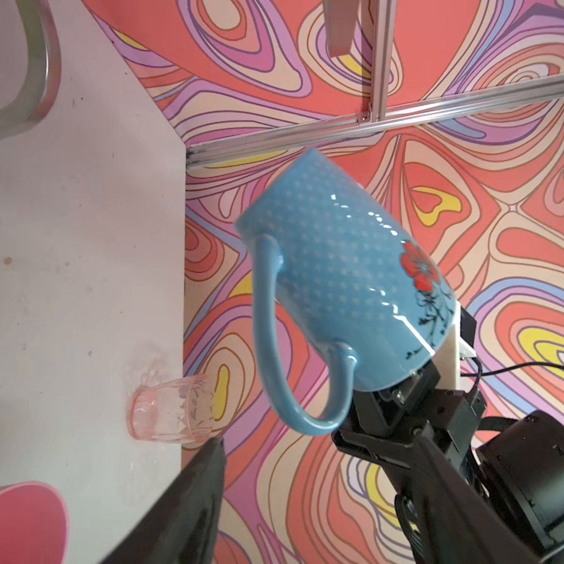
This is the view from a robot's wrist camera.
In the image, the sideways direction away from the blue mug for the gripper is left.
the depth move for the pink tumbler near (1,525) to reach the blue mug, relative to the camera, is closer
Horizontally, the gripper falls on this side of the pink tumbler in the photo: right
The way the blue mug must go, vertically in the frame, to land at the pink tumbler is down.
